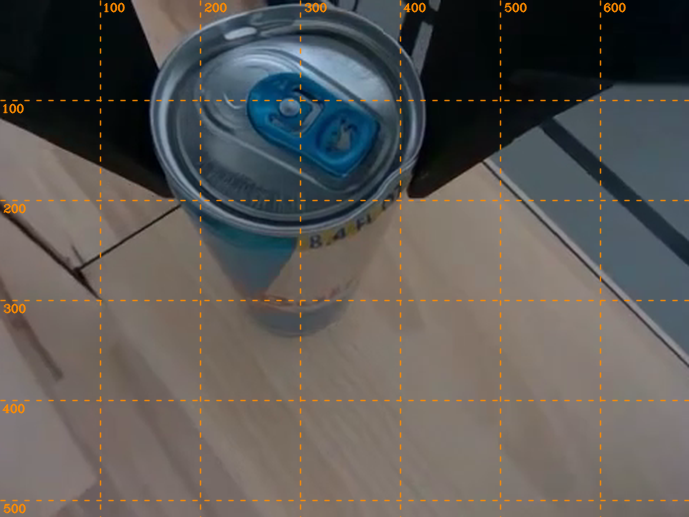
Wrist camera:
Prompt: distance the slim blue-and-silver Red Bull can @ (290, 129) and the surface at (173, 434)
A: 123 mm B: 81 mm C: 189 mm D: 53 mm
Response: C

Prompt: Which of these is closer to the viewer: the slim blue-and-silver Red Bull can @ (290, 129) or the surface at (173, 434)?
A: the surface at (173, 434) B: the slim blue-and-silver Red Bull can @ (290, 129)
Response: B

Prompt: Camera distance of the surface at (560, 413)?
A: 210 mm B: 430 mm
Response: A

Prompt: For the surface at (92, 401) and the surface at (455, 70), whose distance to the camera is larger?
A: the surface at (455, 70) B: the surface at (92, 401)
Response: B

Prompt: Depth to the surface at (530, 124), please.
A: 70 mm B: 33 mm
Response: A

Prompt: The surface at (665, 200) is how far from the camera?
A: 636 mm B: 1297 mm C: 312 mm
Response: B

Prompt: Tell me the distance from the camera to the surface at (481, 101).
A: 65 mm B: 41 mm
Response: A

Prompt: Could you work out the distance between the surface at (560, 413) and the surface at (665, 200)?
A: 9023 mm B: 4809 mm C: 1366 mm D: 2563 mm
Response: C

